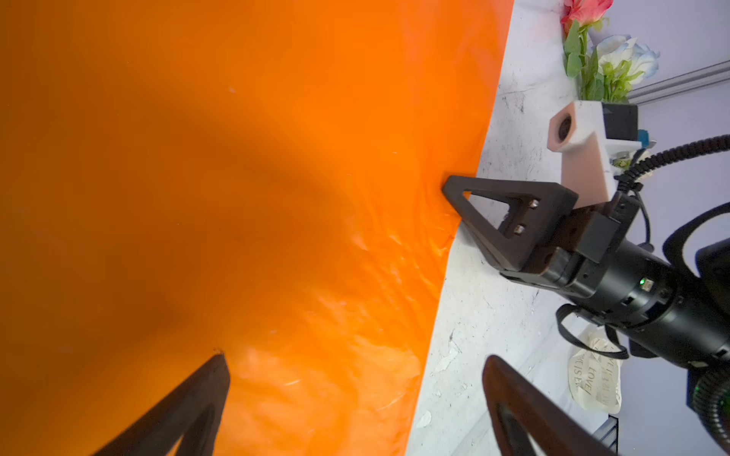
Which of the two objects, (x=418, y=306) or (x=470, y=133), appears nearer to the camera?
(x=418, y=306)

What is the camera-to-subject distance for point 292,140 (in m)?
0.143

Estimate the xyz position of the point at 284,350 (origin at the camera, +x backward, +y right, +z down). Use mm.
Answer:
(-140, -41, 64)

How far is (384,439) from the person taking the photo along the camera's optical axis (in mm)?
182

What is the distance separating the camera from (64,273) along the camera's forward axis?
94mm

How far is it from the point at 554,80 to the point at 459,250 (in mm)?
340

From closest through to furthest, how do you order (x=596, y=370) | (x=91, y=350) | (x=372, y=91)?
1. (x=91, y=350)
2. (x=372, y=91)
3. (x=596, y=370)

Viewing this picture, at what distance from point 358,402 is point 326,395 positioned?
27 mm

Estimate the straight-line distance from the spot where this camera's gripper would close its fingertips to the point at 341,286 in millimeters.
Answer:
68

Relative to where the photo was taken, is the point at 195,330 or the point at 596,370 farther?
the point at 596,370

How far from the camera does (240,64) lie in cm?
12.8

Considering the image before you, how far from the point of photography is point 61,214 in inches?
3.71

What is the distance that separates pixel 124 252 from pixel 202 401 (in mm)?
67

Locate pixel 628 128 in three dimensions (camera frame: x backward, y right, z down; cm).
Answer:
(-18.2, 19.2, -6.4)

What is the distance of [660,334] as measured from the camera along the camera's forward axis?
6.52 inches

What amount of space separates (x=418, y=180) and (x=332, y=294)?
103mm

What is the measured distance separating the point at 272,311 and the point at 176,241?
0.055 m

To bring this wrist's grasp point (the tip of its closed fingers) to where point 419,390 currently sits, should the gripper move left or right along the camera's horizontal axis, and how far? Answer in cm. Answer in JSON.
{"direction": "right", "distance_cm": 4.9}

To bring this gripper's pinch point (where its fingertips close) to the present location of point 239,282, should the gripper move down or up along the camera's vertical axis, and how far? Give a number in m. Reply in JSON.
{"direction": "up", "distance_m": 0.024}

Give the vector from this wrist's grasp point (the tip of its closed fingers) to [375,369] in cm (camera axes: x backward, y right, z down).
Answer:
(-8.2, 1.2, 4.2)

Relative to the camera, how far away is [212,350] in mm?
121

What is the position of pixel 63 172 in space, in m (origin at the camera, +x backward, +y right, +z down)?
(-0.094, -0.109, -0.018)

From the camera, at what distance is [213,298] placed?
0.122m

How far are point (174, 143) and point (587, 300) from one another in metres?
0.256

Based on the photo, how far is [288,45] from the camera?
5.58 inches

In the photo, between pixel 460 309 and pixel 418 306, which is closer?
pixel 418 306

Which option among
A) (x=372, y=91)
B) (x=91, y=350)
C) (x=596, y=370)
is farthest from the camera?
(x=596, y=370)
